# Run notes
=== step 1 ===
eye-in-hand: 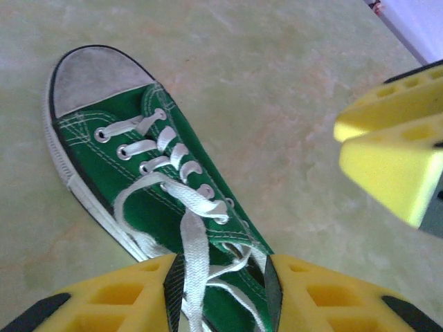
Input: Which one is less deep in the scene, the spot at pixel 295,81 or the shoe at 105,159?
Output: I'd say the shoe at 105,159.
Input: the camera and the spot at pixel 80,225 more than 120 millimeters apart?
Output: yes
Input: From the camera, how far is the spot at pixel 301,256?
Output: The camera is 223 millimeters from the spot at pixel 301,256.
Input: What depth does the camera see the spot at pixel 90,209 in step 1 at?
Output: Depth: 162 millimeters.
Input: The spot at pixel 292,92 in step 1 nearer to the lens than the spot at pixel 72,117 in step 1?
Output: no
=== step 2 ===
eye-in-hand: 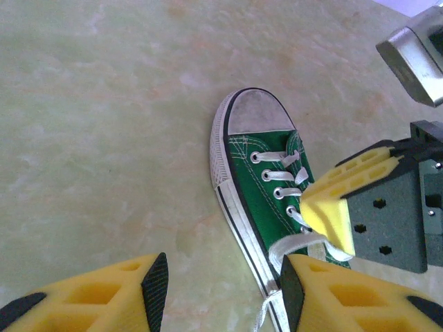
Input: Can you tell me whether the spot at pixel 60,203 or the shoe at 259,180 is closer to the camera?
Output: Going with the spot at pixel 60,203.
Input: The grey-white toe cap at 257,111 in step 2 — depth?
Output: It's 235 millimeters away.
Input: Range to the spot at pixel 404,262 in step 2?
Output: Estimated at 144 millimeters.
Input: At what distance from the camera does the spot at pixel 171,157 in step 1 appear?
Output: That's 163 millimeters.
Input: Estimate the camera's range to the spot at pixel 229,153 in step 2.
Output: About 219 millimeters from the camera.
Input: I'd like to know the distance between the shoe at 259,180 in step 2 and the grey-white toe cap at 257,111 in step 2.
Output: roughly 61 millimeters
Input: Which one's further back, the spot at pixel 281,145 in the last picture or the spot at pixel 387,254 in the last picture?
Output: That's the spot at pixel 281,145 in the last picture.
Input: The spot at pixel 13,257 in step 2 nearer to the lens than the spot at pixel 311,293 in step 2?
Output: no
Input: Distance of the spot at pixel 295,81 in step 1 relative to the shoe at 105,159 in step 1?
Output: Roughly 250 millimeters in a straight line.
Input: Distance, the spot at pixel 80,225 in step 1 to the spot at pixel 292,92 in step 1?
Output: About 257 millimeters.
